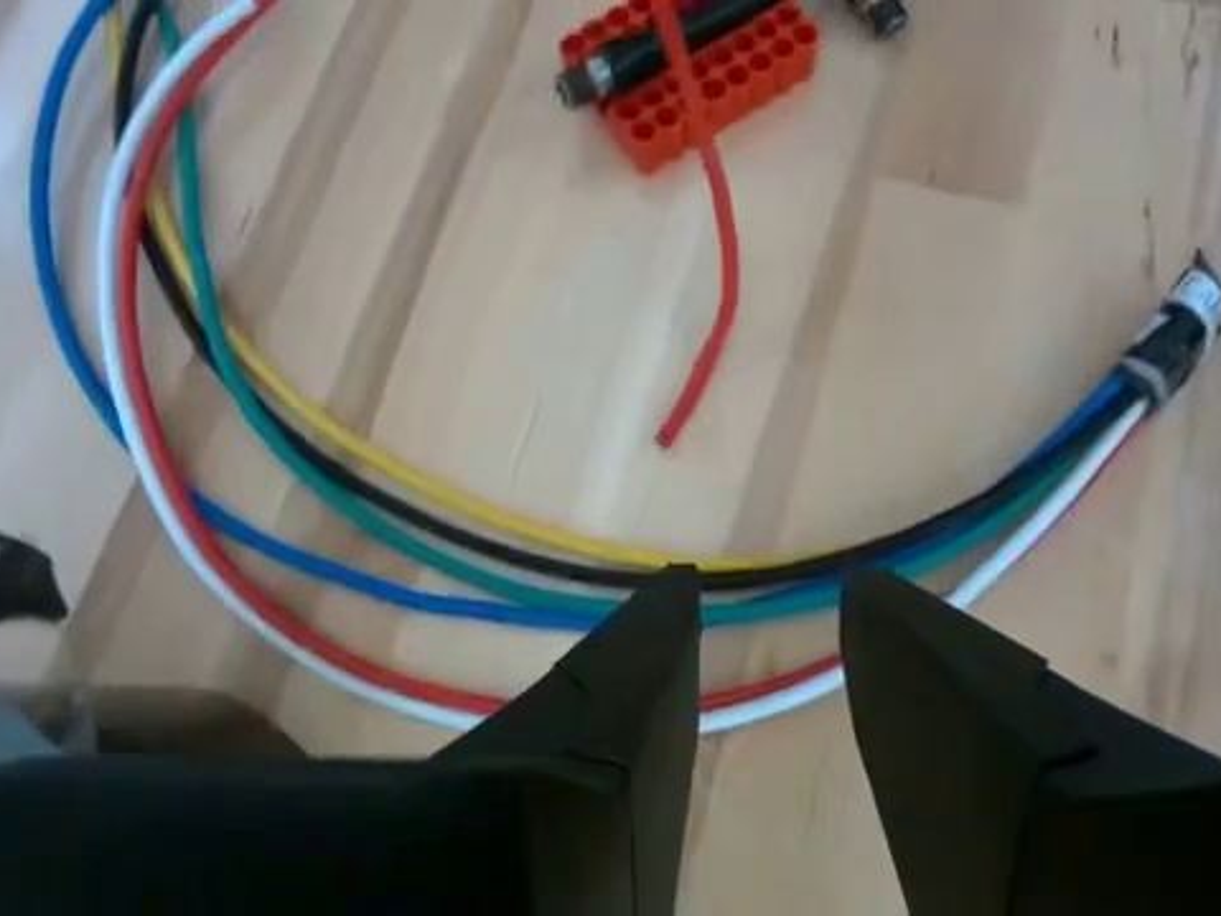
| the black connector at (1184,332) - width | 1.6 centimeters |
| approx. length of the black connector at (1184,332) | 3.5 centimeters |
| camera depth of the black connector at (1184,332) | 20.1 centimeters |
